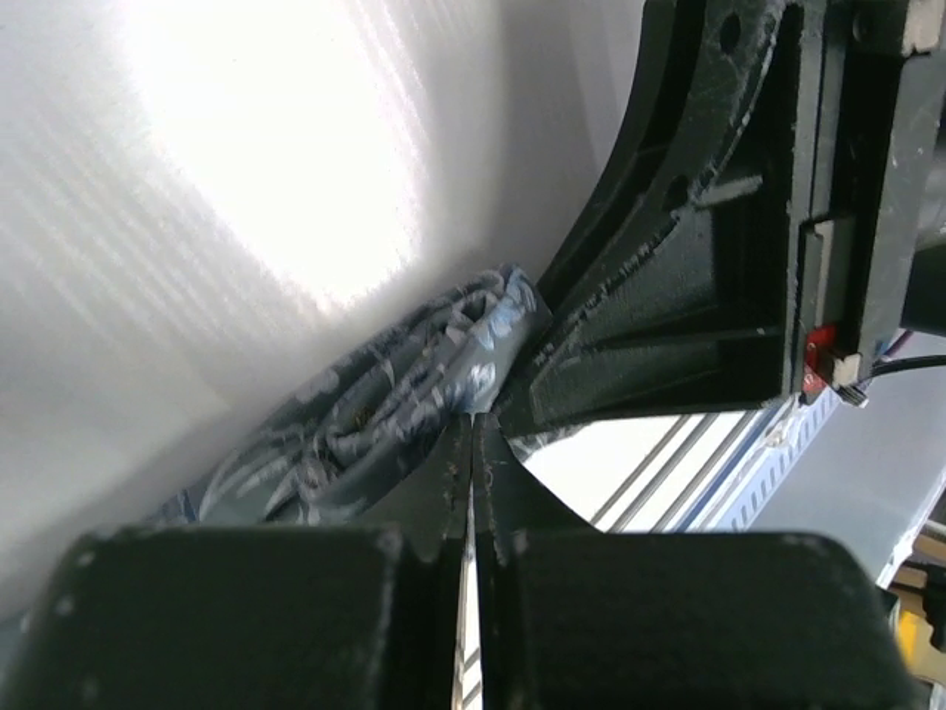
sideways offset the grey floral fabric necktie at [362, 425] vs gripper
0.027 metres to the left
